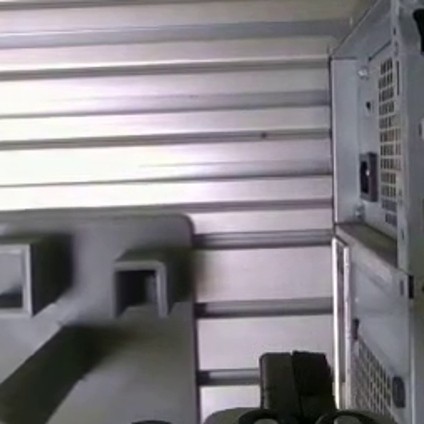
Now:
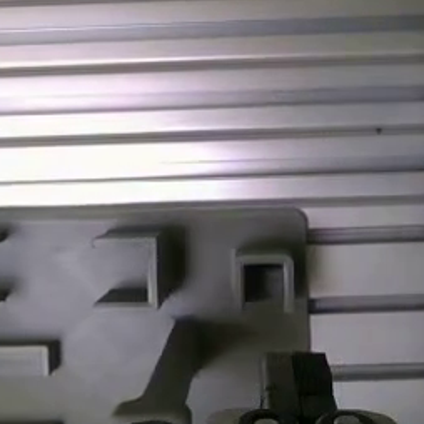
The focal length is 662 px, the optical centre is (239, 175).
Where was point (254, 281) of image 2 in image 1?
[135, 286]
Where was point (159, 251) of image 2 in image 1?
[34, 258]
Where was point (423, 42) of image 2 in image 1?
[309, 48]
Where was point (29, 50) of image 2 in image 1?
out of view
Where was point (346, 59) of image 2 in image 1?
[230, 66]
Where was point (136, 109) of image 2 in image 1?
[23, 116]
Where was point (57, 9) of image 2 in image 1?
out of view
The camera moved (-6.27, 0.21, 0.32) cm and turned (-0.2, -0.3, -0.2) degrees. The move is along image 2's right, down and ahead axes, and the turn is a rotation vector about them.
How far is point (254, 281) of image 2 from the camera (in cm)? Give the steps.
In image 1: (135, 286)
Lens distortion: small
With the camera's turn undone = (135, 286) rotated by (0.2, 0.3, 0.2) degrees = (138, 283)
Shift in x = 138 - 254 = -116 px
Pixels from centre = 138 - 239 = -101 px
Depth = (focal length · move right - pixels from centre · move ahead) / shift = (662 · (-6.27) - (-101) · 0.32) / (-116) = (-4150.74 - (-32.32)) / (-116) = -4118.42 / (-116) = 35.5 cm
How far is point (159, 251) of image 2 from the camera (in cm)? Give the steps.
In image 1: (34, 258)
Lens distortion: small
With the camera's turn undone = (34, 258) rotated by (0.2, 0.3, 0.2) degrees = (38, 255)
Shift in x = 38 - 159 = -121 px
Pixels from centre = 38 - 239 = -201 px
Depth = (focal length · move right - pixels from centre · move ahead) / shift = (662 · (-6.27) - (-201) · 0.32) / (-121) = (-4150.74 - (-64.32)) / (-121) = -4086.42 / (-121) = 33.8 cm
